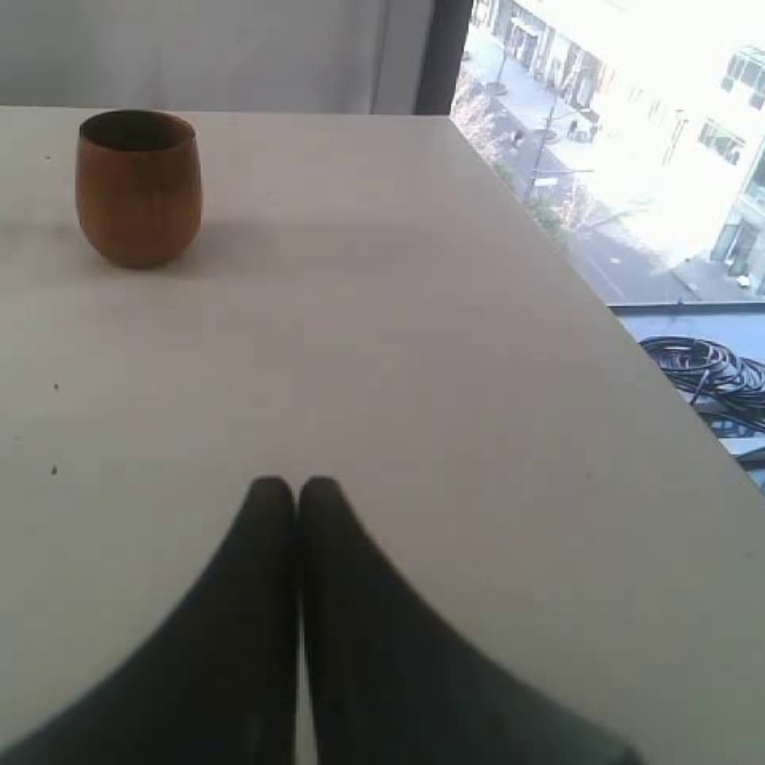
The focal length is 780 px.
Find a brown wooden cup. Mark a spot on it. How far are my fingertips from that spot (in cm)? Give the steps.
Where the fingertips would meet: pixel (287, 567), depth ≈ 12.0 cm
Brown wooden cup: pixel (139, 166), depth ≈ 44.4 cm
Ahead = object depth − fingertip depth = 44.4 − 12.0 = 32.4 cm
Right of the fingertips ≈ -7.9 cm
Down from the fingertips ≈ -13.5 cm
Distance = √(ahead² + right² + down²) = √(32.4² + (-7.9)² + (-13.5)²) = 36.0 cm
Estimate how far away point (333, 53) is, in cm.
77.8
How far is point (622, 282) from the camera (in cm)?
210.4
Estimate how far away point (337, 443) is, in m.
0.38
